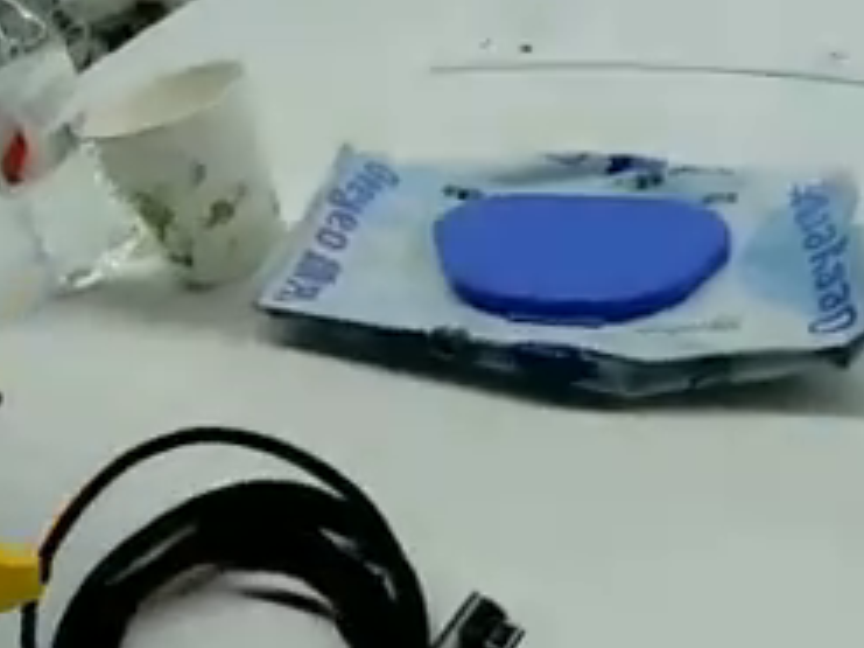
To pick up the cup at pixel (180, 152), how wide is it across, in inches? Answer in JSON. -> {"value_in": 2.2}
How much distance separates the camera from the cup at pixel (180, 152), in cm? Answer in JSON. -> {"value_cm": 26.0}
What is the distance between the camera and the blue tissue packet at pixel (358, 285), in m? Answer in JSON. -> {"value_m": 0.269}
